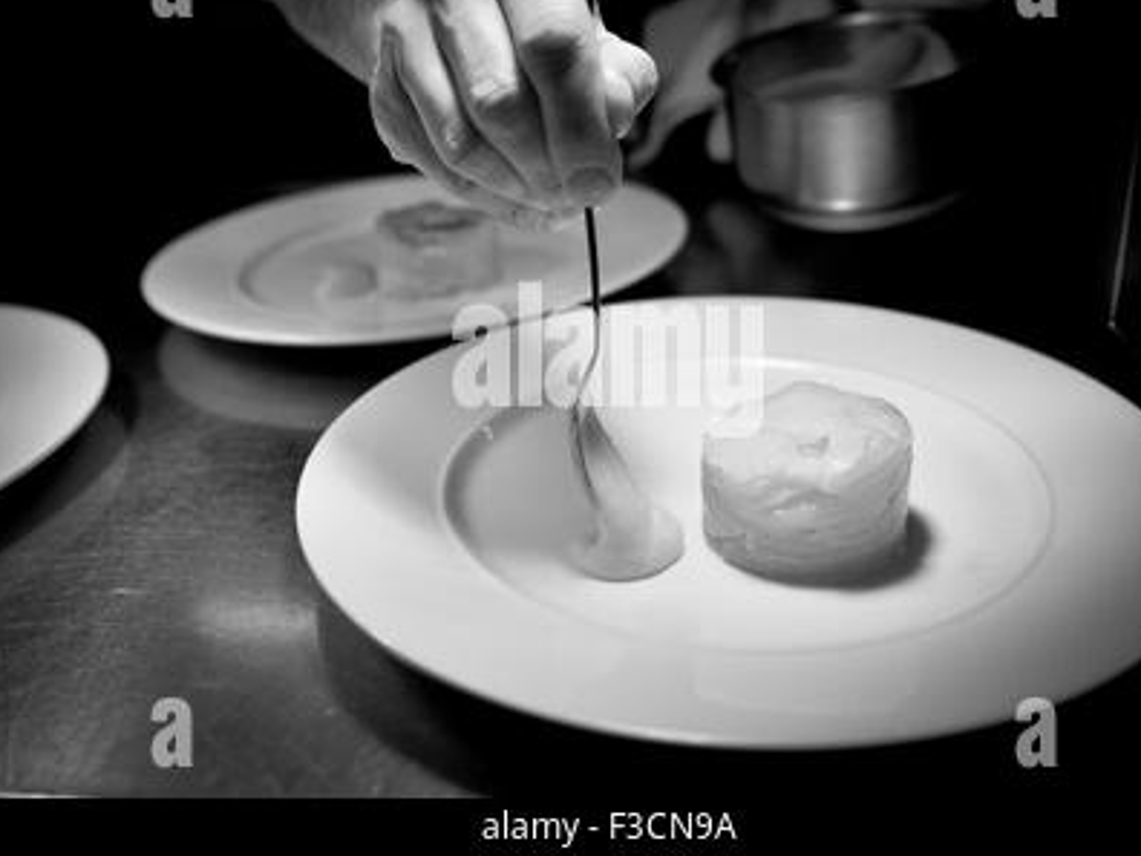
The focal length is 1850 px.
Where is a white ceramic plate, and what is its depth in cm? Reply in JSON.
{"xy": [747, 647], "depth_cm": 58.8}
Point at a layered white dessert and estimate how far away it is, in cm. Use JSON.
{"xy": [808, 485], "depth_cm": 62.3}
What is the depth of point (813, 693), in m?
0.540
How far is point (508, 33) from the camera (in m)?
0.596
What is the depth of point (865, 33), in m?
0.907
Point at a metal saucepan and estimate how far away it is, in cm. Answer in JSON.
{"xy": [857, 116], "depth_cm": 81.5}
